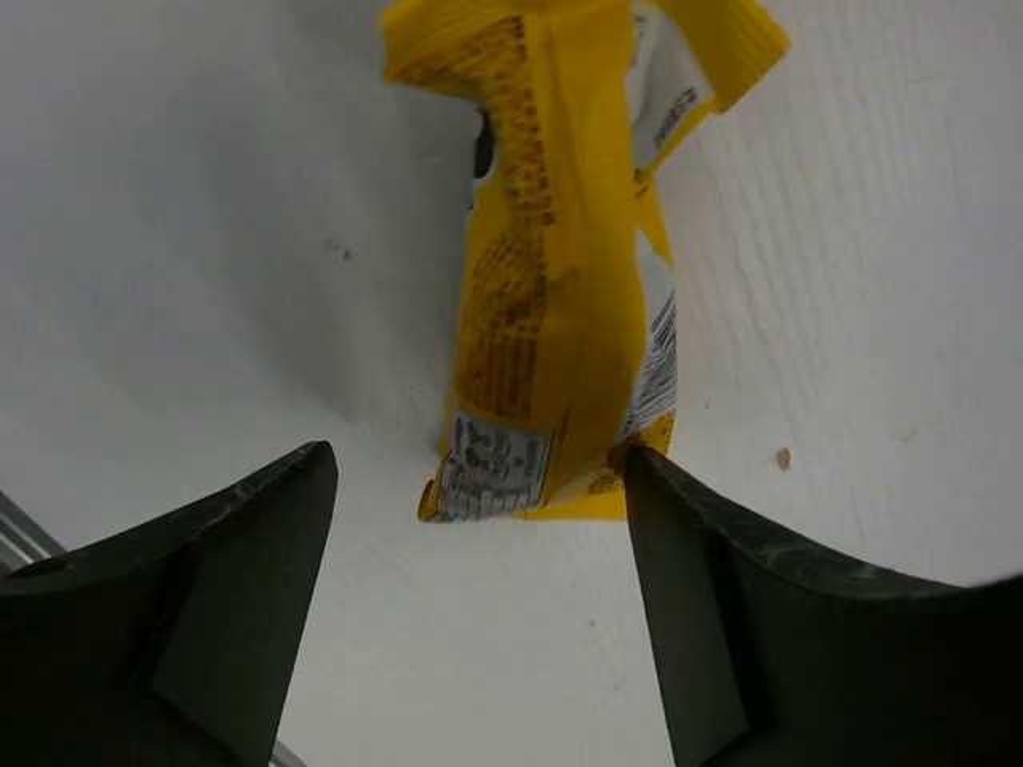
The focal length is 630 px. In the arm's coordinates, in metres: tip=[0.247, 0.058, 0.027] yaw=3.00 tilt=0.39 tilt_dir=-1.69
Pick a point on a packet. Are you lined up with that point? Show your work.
Packet: at (560, 274)
Going straight down, the gripper lands at: (476, 460)
Offset right in the image ~ 0.016 m
Offset up in the image ~ 0.053 m
Image right, in the arm's axes = (cos(yaw), sin(yaw)) = (cos(3.00), sin(3.00)) = (-0.990, 0.141)
Image up, in the arm's axes = (-sin(yaw), cos(yaw)) = (-0.141, -0.990)
Move = offset right * image right + offset up * image up = 0.016 * (-0.990, 0.141) + 0.053 * (-0.141, -0.990) = (-0.023, -0.050) m
New position = tip + move = (0.247, 0.058) + (-0.023, -0.050) = (0.224, 0.008) m
Distance to move = sqrt((-0.023)**2 + (-0.050)**2) = 0.055 m
Lined up (within 0.02 m)? 0.055 >= 0.02, so no
